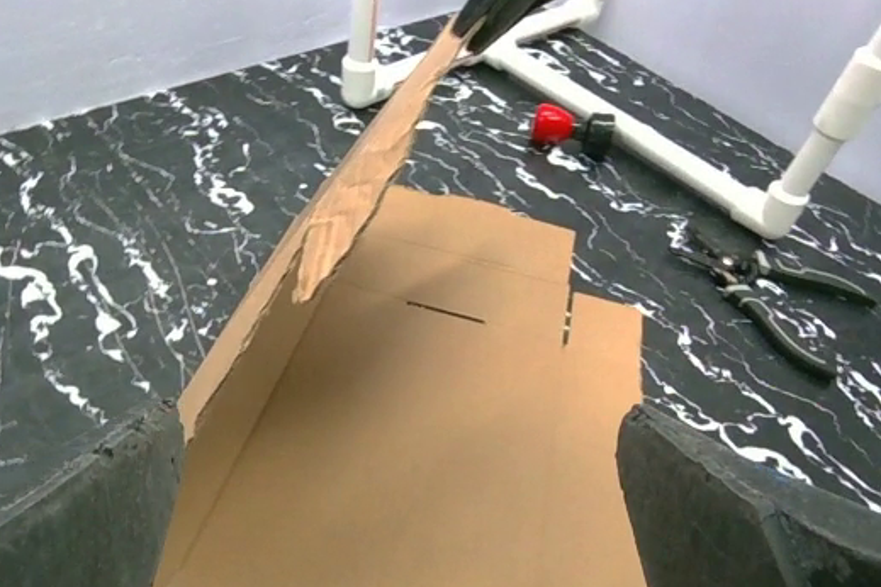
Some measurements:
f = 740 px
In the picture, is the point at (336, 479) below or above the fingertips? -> Below
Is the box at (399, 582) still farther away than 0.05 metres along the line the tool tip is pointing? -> Yes
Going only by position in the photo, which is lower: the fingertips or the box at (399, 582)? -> The box at (399, 582)
